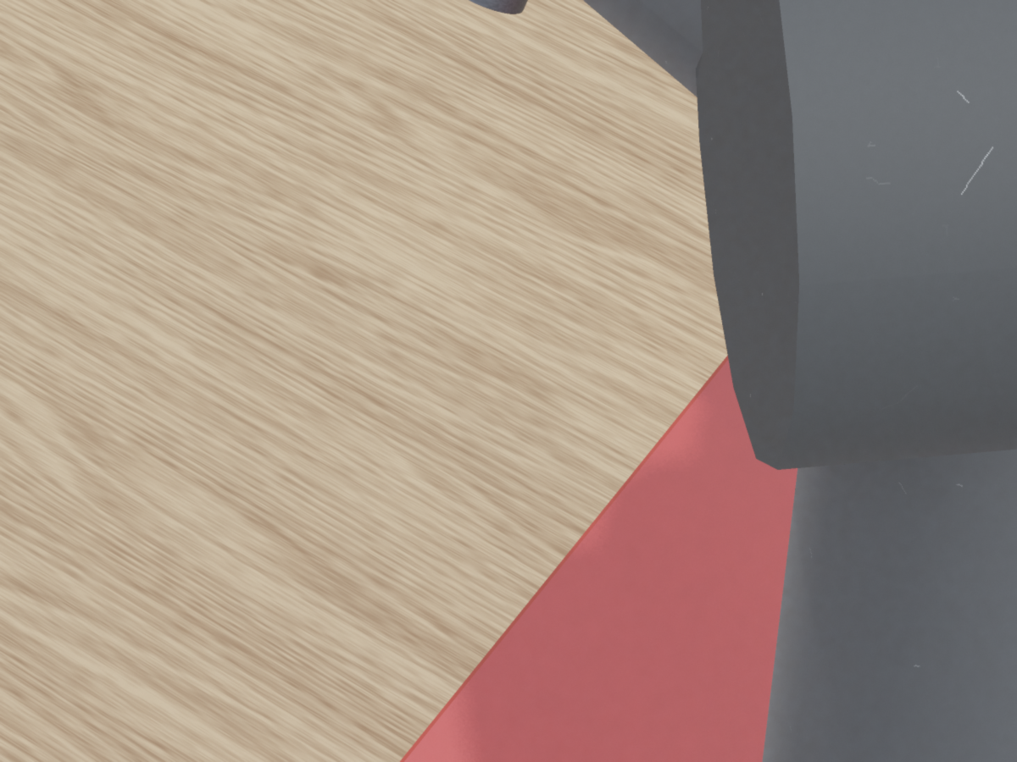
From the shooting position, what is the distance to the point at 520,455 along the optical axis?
187.5cm

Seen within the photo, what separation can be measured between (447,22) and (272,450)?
0.367 m

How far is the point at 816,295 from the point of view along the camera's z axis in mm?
424

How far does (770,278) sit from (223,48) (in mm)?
1652

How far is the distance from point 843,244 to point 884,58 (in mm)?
26

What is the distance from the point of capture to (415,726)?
1.763m

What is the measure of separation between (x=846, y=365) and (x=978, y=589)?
9.4 cm

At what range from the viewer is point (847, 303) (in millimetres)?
426

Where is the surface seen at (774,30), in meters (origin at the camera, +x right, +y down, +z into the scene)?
(0.037, -0.048, 0.426)

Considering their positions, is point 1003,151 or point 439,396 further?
point 439,396

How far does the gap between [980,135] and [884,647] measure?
0.146 metres

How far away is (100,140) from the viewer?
6.645 feet

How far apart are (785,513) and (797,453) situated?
62.8 cm

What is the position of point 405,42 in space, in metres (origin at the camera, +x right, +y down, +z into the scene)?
(-0.069, -0.227, 2.075)

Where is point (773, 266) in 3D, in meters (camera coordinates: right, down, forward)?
(0.038, -0.017, 0.446)

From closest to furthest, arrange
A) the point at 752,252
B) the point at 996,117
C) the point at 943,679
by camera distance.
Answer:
1. the point at 996,117
2. the point at 752,252
3. the point at 943,679

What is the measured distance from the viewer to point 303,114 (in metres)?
2.038

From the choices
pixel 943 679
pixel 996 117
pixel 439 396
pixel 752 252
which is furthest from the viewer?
pixel 439 396

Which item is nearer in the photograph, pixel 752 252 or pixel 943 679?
pixel 752 252

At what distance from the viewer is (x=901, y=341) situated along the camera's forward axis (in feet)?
1.415

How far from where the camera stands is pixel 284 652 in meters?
1.793

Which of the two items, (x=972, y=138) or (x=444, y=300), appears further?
(x=444, y=300)

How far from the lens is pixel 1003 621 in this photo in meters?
0.518
